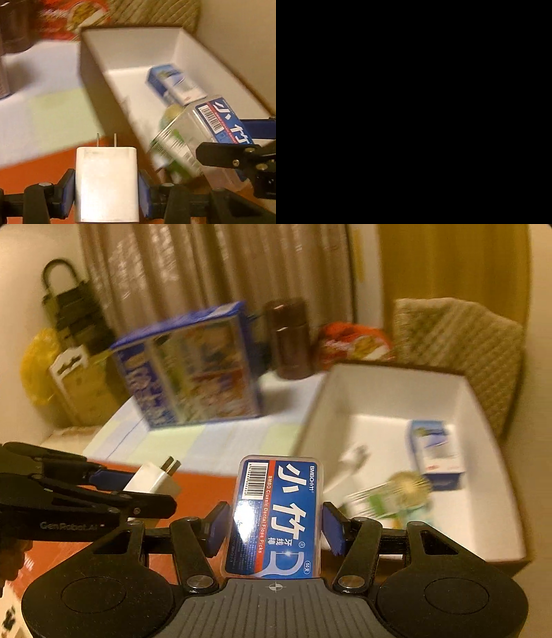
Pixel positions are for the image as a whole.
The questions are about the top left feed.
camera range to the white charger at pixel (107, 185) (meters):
0.133
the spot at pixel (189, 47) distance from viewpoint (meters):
0.506
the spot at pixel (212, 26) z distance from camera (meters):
0.890
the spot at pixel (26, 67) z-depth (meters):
0.475
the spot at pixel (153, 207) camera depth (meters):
0.100
